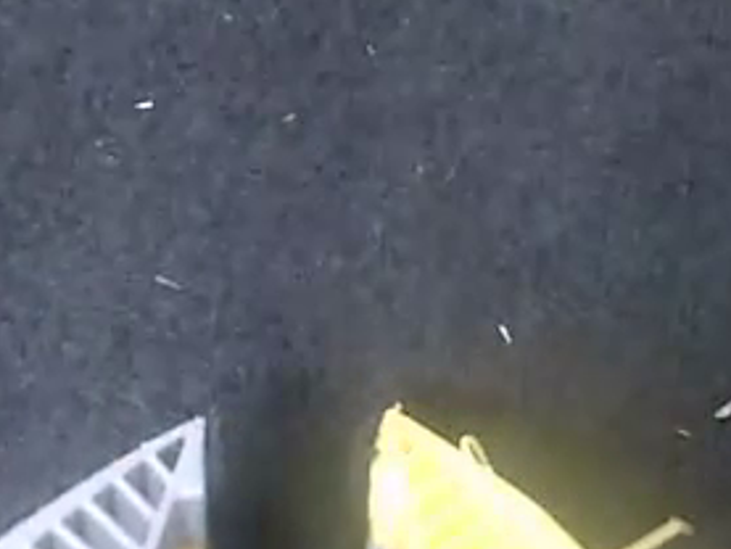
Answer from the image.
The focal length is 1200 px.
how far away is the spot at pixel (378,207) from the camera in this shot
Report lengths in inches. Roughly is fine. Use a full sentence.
The distance between the lens and the spot at pixel (378,207) is 5 inches.
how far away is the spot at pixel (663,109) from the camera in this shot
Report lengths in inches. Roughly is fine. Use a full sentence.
The distance between the lens and the spot at pixel (663,109) is 5 inches.
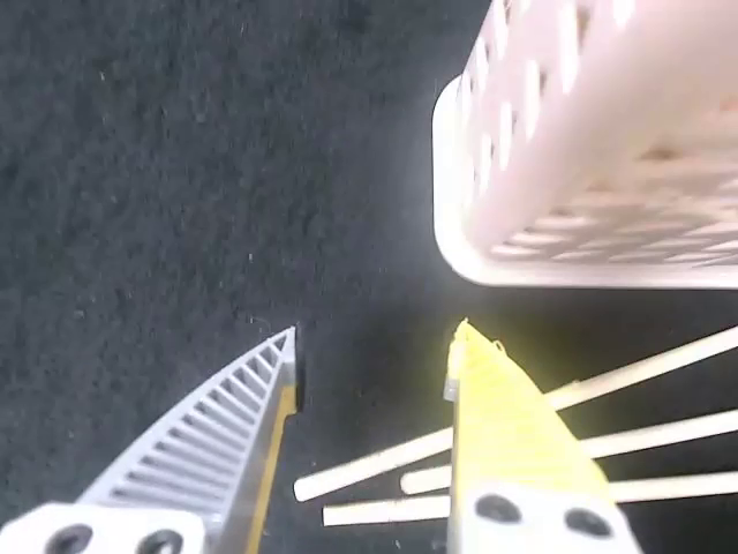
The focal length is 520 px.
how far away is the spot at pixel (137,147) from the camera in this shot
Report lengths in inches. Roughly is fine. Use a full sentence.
The distance between the lens and the spot at pixel (137,147) is 7 inches.
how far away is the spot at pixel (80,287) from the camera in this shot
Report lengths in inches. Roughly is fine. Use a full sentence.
The distance between the lens and the spot at pixel (80,287) is 7 inches.
